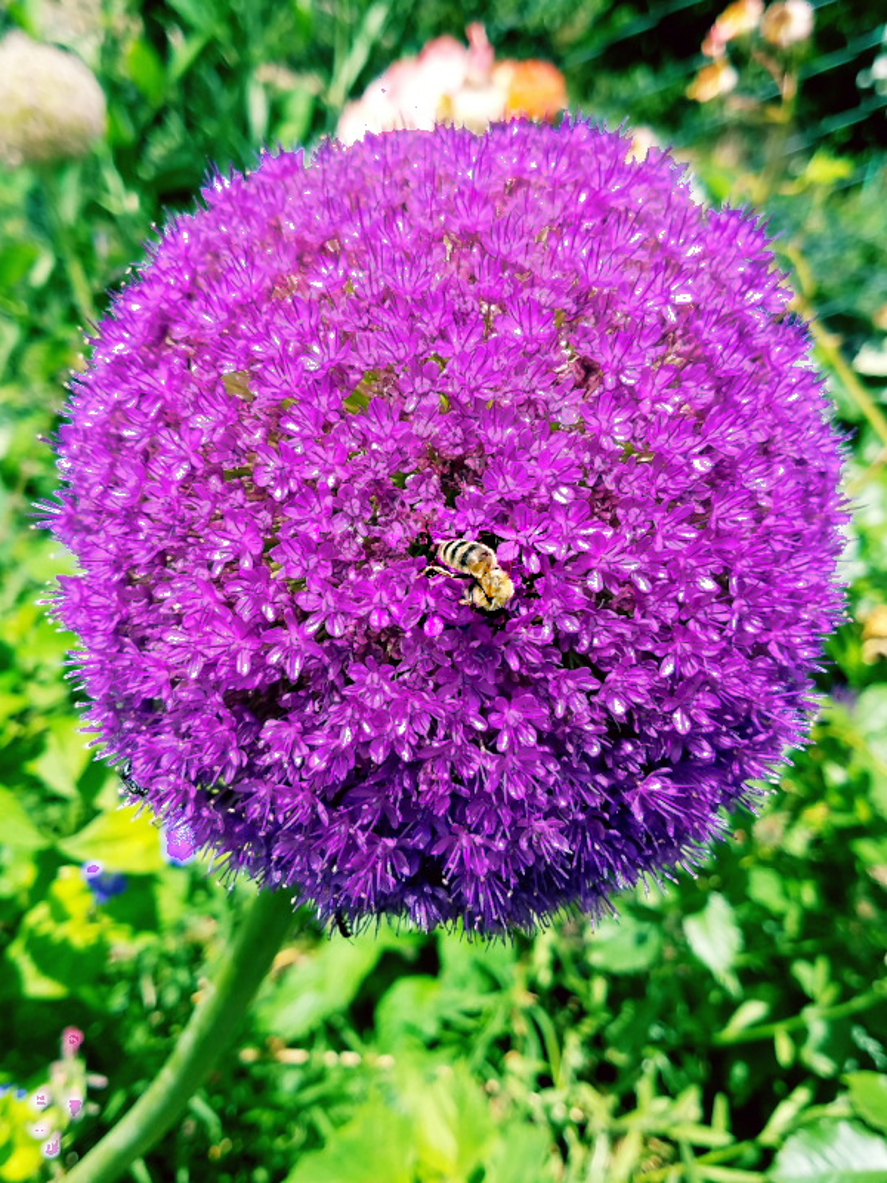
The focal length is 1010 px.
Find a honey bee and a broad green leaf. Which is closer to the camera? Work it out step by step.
Honey bee: at (478, 571), depth ≈ 16.0 cm
Broad green leaf: at (321, 984), depth ≈ 29.0 cm
Compare the depths: 16.0 < 29.0
Closer to the camera: honey bee
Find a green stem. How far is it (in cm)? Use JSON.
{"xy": [68, 253], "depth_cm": 34.3}
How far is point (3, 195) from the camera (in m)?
0.493
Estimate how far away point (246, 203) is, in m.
0.195
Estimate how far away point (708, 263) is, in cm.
19.2
